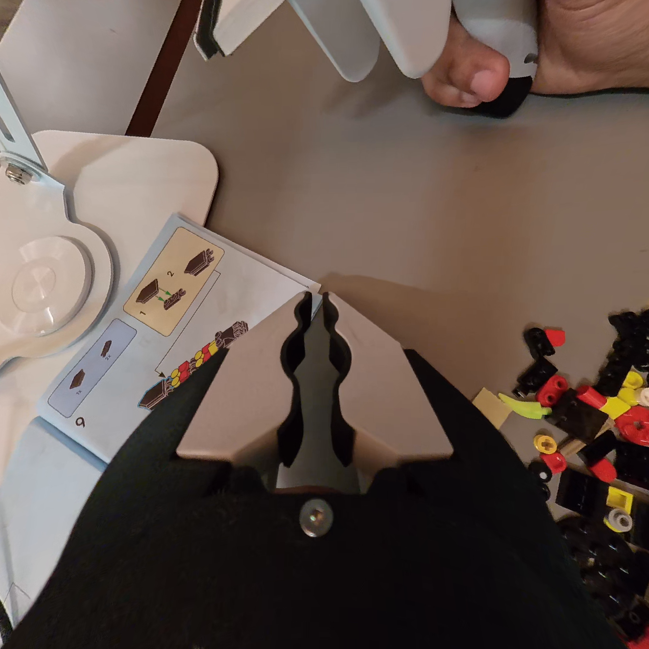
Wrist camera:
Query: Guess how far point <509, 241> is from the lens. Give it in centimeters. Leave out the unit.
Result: 15.0
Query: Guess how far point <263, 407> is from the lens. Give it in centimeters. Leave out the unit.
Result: 7.5
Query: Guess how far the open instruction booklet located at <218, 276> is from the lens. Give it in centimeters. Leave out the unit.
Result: 16.3
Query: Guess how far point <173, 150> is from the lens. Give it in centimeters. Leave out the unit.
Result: 18.6
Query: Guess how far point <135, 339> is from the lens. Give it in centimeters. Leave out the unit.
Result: 15.9
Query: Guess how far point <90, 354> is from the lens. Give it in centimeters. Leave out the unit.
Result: 15.9
